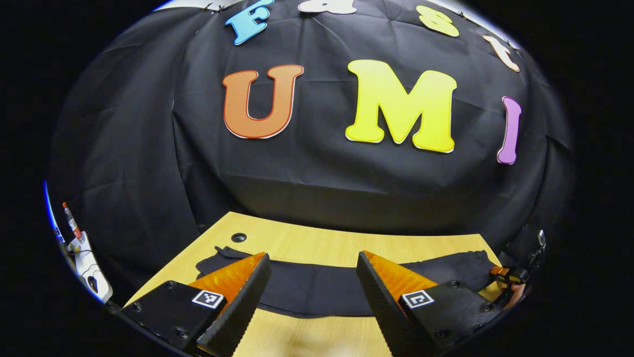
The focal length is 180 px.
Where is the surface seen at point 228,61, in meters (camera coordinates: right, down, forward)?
(-0.350, -0.534, 0.493)

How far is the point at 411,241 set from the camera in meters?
0.502

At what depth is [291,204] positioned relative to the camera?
60.1 centimetres

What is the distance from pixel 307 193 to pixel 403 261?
14.88 inches

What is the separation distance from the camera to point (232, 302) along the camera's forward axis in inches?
2.52

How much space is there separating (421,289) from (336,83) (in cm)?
55.0

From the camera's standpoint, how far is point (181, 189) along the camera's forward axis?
0.630 m

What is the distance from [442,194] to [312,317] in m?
0.548

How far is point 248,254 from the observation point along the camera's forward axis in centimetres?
43.2

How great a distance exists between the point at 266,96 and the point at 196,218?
2.324 ft

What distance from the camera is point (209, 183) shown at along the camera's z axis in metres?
0.672

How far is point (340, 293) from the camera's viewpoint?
31.1cm

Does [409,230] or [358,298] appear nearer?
[358,298]

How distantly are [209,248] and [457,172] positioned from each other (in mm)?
832

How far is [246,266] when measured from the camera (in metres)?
0.108

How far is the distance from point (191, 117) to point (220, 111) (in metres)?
0.143

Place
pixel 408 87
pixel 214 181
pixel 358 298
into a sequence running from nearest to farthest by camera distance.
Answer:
pixel 358 298 → pixel 408 87 → pixel 214 181

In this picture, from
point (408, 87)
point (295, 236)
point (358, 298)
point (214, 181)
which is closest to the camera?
point (358, 298)

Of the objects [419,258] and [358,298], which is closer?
[358,298]

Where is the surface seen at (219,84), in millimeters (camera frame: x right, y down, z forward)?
(-376, -419, 528)

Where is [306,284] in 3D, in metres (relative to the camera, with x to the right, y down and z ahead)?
(-0.024, 0.273, 0.338)

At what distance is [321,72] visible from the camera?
0.454m

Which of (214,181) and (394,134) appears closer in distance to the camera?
(394,134)
